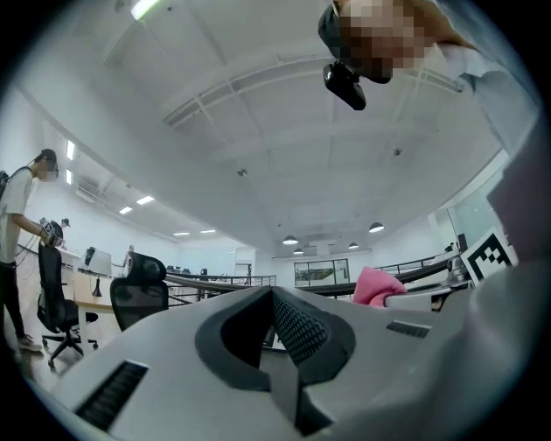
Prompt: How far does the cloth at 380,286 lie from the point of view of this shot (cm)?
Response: That's 16.3 cm.

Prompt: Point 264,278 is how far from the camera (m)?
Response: It's about 6.359 m away.

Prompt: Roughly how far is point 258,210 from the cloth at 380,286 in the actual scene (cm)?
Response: approx 514.2 cm

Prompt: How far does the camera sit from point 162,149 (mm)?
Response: Around 1656 mm.

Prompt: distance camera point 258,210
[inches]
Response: Close to 205.1 in.

